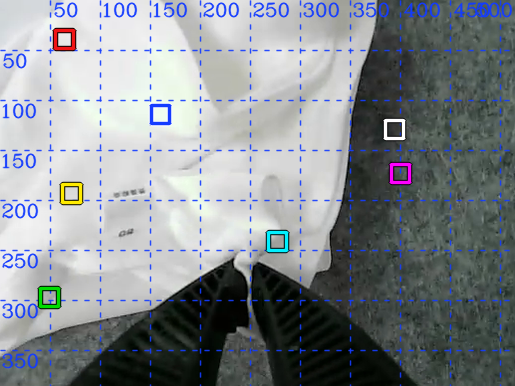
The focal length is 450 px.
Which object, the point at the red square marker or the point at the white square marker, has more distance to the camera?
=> The point at the white square marker
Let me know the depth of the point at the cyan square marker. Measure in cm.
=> 15.4 centimeters
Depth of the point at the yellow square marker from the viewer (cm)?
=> 15.7 centimeters
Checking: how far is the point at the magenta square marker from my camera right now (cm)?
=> 18.2 centimeters
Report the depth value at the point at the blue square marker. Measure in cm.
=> 15.5 centimeters
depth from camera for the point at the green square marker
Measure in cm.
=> 16.0 centimeters
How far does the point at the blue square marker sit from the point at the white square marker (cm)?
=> 9.2 centimeters
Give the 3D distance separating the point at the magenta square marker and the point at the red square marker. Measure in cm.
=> 13.4 centimeters
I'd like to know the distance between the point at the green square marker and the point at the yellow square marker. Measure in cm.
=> 3.8 centimeters
